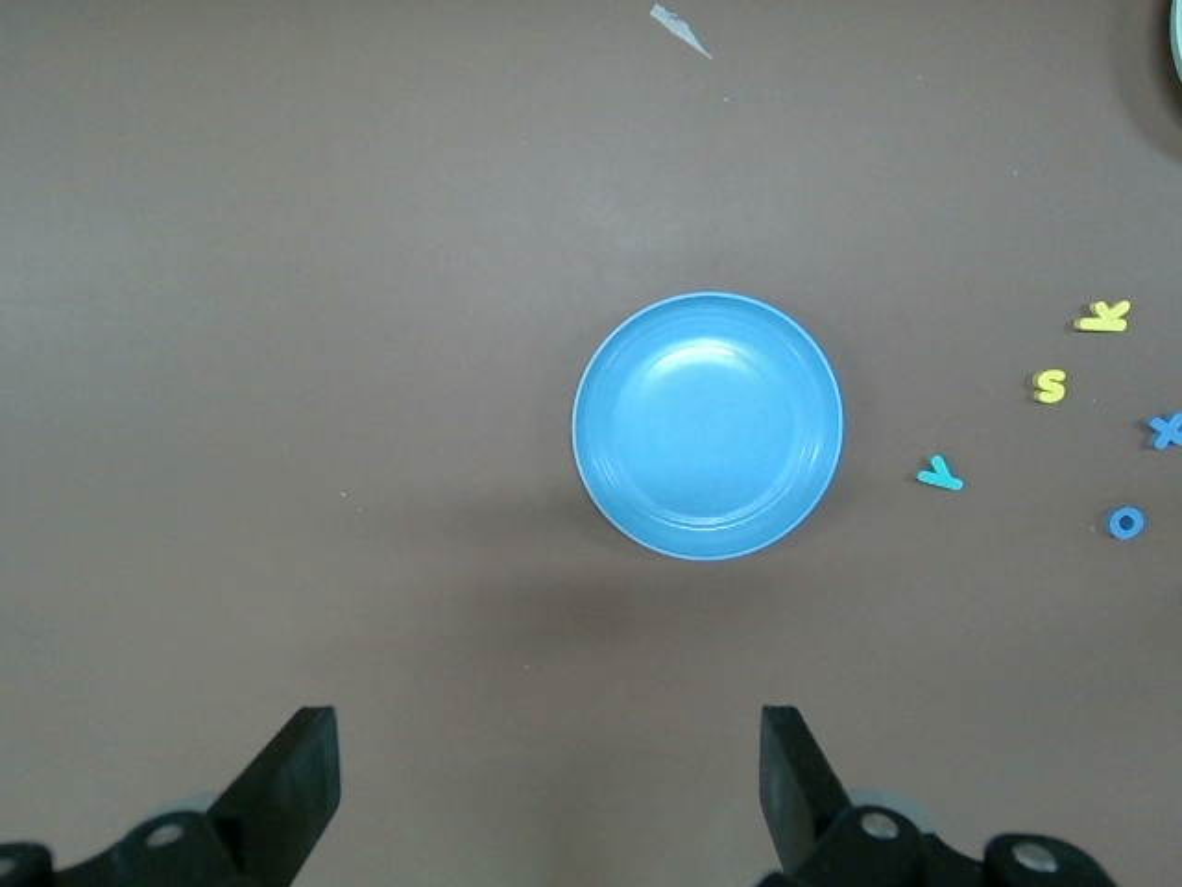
The distance from the camera to the blue plate is 54 centimetres.
To fit around the blue plate, the fingers should spread 20 centimetres.
